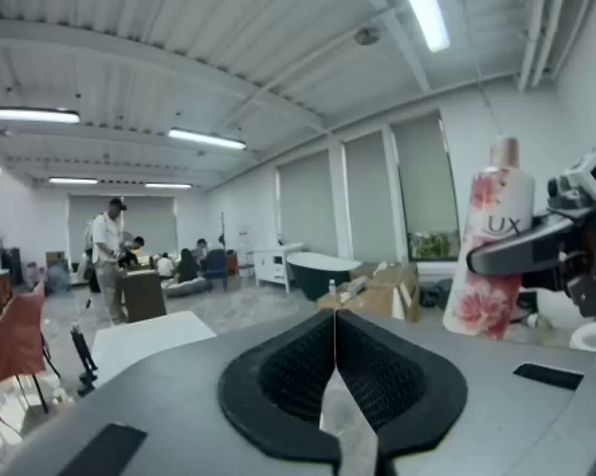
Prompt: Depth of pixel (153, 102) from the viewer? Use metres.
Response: 2.058 metres or so.

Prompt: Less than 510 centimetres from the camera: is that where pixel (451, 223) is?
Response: yep

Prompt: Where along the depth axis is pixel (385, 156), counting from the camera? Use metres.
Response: Estimated at 2.671 metres.

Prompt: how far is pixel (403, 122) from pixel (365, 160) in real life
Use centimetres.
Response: ~82.6 centimetres

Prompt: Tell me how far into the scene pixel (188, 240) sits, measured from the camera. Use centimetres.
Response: I'd say 519.9 centimetres.

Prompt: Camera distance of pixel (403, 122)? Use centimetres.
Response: That's 244.0 centimetres.

